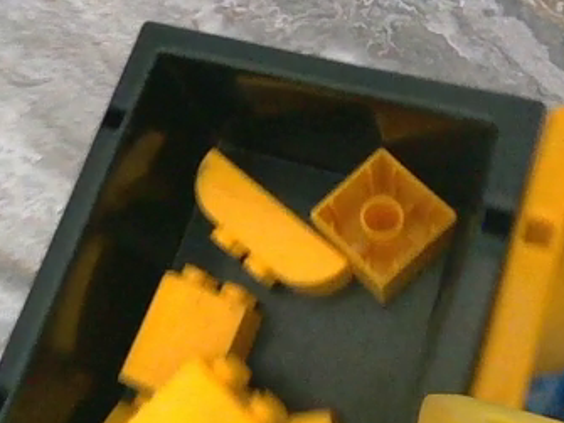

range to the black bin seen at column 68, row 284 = 18.9 centimeters
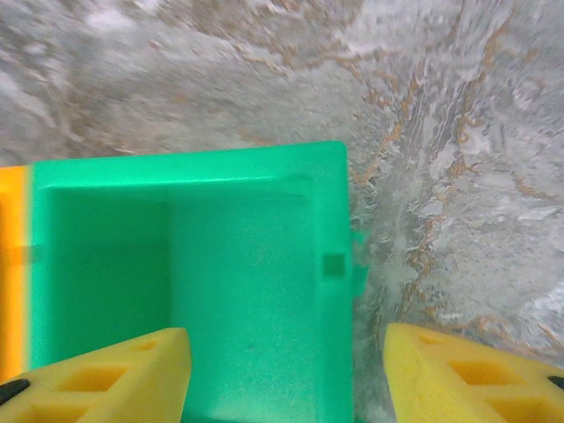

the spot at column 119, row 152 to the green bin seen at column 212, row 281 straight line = 10.1 centimeters
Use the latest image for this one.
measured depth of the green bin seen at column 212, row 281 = 19.0 centimeters
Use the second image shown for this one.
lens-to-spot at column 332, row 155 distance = 9.7 centimeters
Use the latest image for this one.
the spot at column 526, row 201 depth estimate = 15.0 centimeters
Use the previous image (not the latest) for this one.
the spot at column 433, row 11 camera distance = 27.6 centimeters
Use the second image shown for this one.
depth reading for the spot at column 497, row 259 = 15.3 centimeters
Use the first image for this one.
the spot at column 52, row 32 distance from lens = 30.5 centimeters
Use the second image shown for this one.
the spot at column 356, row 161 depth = 17.1 centimeters
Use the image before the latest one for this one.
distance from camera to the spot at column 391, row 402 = 23.6 centimeters
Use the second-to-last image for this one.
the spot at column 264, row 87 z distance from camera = 20.2 centimeters
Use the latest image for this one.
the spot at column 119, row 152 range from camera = 21.4 centimeters
